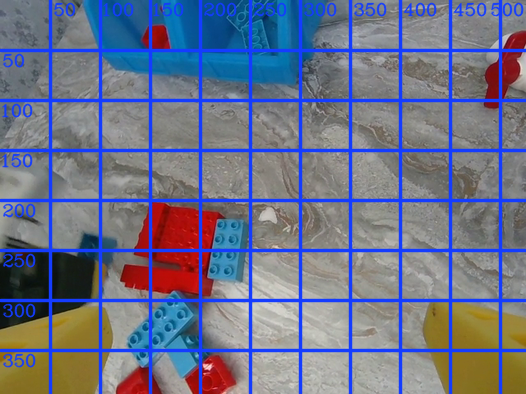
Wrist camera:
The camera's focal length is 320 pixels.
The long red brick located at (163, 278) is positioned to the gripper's left.
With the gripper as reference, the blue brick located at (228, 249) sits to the left.
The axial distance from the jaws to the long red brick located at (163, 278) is 19.4 cm.
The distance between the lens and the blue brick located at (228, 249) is 33.3 cm.
